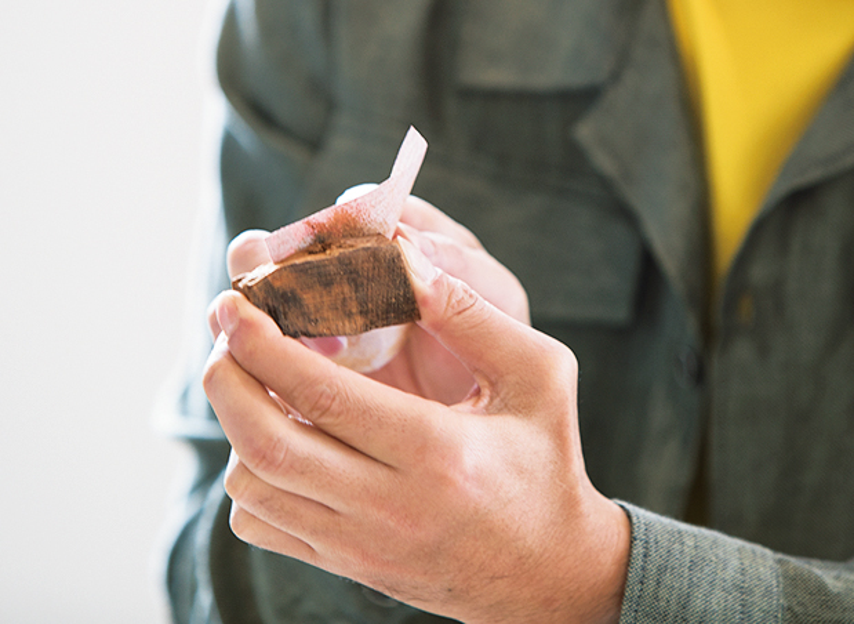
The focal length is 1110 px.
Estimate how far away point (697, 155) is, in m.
0.480
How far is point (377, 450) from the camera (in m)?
0.302
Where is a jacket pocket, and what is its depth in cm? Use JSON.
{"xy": [508, 218], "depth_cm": 50.2}
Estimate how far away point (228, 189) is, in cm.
50.6
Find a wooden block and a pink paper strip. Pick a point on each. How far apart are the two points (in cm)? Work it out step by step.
Wooden block: pixel (334, 289), depth: about 31.6 cm
Pink paper strip: pixel (358, 209), depth: about 32.1 cm
Offset in the image plane: about 2.4 cm
Depth offset = 32.1 - 31.6 = 0.5 cm
Distance = sqrt(offset in the image plane^2 + depth offset^2) = sqrt(2.4^2 + 0.5^2) = 2.5 cm
